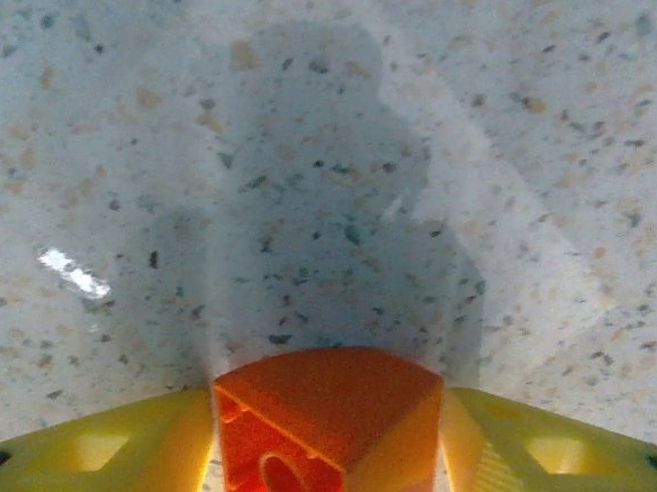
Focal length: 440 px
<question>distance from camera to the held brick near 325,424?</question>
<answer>approx. 7.2 cm</answer>
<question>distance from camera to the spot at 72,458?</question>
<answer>approx. 6.6 cm</answer>
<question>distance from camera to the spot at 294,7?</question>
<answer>approx. 6.9 cm</answer>
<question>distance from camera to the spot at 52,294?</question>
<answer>approx. 8.0 cm</answer>
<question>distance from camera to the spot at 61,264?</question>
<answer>approx. 7.9 cm</answer>
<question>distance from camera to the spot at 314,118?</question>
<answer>approx. 7.5 cm</answer>
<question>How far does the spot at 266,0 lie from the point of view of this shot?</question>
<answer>approx. 6.9 cm</answer>
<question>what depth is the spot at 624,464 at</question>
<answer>approx. 6.1 cm</answer>
